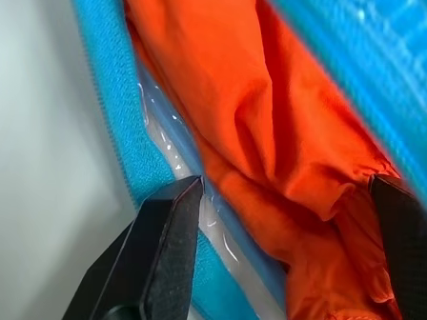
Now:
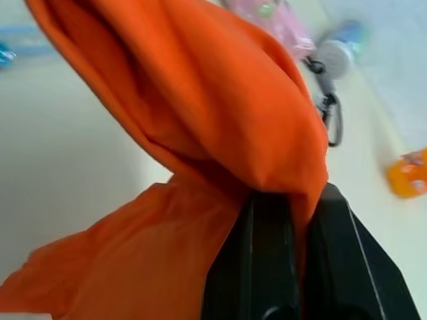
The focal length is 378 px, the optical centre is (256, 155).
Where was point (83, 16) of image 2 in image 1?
moved
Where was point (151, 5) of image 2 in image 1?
moved
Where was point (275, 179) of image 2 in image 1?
moved
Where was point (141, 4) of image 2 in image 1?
moved
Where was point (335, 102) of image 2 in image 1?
out of view
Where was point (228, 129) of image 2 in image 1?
moved
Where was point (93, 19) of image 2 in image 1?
moved
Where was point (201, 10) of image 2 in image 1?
moved
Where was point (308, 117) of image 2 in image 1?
moved
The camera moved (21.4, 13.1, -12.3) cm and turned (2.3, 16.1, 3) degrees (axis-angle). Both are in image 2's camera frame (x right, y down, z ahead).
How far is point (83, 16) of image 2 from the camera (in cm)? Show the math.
Match in image 1: it moved, so can't triangulate
Estimated depth ≈ 7.2 cm
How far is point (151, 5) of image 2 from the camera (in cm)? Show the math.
Match in image 1: it moved, so can't triangulate
Estimated depth ≈ 7.2 cm
